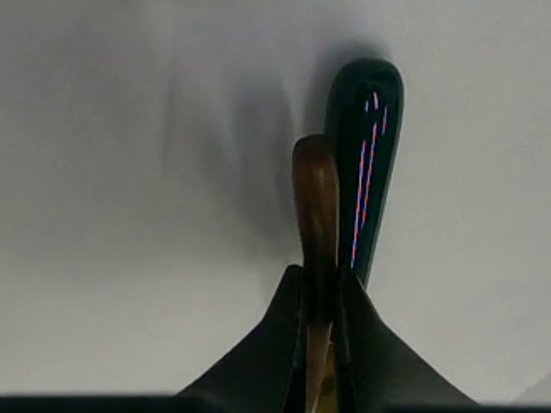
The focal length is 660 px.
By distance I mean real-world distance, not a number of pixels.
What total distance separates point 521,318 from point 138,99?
13.6 cm

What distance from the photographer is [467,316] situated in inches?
7.60

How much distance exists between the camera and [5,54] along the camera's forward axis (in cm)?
11.7

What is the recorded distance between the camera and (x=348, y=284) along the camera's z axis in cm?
13.1

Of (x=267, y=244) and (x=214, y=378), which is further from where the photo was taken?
(x=267, y=244)

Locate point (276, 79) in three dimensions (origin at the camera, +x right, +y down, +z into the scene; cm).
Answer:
(0.0, -2.5, 12.9)

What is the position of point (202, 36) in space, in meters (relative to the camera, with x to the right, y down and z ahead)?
(-0.013, -0.031, 0.120)

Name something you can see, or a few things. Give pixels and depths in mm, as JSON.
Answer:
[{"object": "green-handled knife", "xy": [367, 148], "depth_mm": 131}, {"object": "white paper napkin", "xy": [518, 47], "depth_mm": 132}, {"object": "bronze fork", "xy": [318, 190], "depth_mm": 123}]

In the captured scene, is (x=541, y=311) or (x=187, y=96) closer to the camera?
(x=187, y=96)

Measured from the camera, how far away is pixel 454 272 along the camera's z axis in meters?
0.178

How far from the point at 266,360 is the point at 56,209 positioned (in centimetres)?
6.9

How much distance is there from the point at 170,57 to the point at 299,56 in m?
0.024

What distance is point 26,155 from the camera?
0.132 meters

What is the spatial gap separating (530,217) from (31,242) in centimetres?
12.1

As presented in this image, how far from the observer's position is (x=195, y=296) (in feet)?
0.549

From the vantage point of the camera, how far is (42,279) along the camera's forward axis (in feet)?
0.509

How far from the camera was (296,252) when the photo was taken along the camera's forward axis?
0.534 ft
